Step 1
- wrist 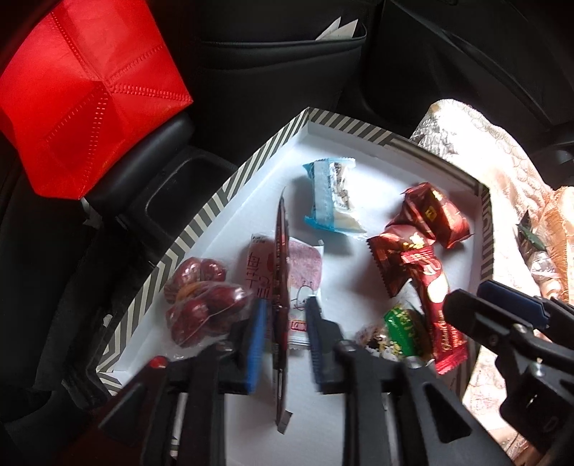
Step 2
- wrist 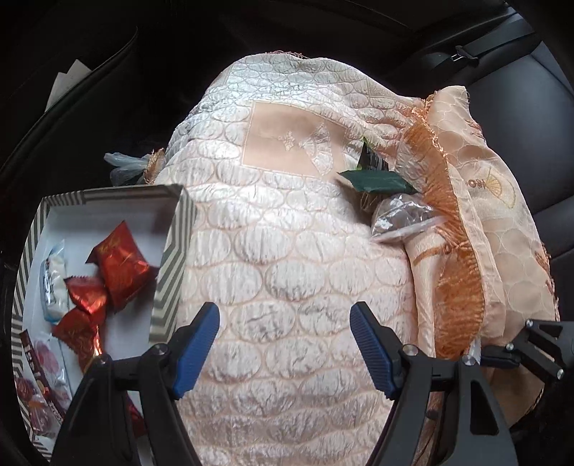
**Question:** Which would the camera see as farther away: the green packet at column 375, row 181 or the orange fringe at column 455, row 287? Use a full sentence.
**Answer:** As for the green packet at column 375, row 181 and the orange fringe at column 455, row 287, the farther away is the green packet.

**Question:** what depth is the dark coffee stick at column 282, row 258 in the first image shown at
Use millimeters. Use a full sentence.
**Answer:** The dark coffee stick at column 282, row 258 in the first image shown appears at a camera distance of 119 millimetres.

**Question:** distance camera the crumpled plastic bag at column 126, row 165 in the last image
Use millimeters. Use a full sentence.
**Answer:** The distance between the lens and the crumpled plastic bag at column 126, row 165 in the last image is 312 millimetres.

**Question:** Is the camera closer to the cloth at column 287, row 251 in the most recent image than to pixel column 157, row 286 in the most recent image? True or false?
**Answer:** False

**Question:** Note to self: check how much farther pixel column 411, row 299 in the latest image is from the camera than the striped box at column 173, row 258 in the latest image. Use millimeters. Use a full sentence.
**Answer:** From the camera, pixel column 411, row 299 in the latest image is more distant than the striped box at column 173, row 258 in the latest image by 41 millimetres.

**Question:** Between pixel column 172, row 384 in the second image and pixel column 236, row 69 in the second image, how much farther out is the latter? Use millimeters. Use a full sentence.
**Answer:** Along the viewing axis, pixel column 236, row 69 in the second image lies beyond pixel column 172, row 384 in the second image by 232 millimetres.

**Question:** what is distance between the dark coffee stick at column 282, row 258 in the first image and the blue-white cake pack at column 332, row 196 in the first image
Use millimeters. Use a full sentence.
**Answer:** The estimated distance from the blue-white cake pack at column 332, row 196 in the first image to the dark coffee stick at column 282, row 258 in the first image is 73 millimetres.

